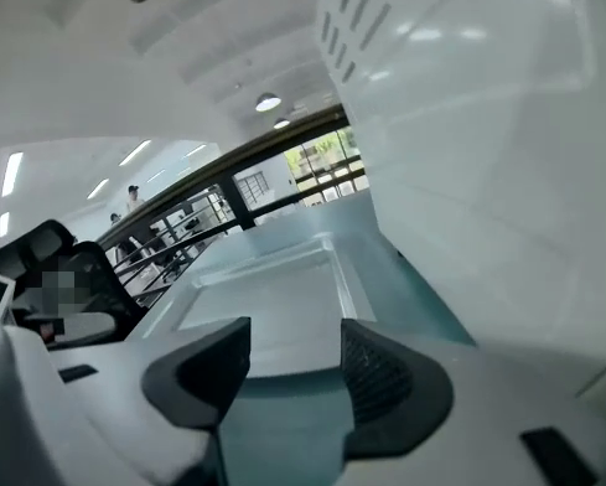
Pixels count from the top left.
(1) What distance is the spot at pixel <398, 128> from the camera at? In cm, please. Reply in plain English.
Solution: In this image, the depth of the spot at pixel <398, 128> is roughly 10.2 cm.
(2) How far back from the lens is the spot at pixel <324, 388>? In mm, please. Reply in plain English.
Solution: The spot at pixel <324, 388> sits 126 mm from the camera.
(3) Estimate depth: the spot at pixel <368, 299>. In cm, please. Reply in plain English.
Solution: Seen from the camera, the spot at pixel <368, 299> lies at a depth of 18.9 cm.
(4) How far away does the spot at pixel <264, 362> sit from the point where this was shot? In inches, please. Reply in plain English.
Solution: The camera sees the spot at pixel <264, 362> at a depth of 6.3 in.
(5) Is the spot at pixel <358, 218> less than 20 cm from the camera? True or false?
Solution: false
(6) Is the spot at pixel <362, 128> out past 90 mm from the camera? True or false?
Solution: true
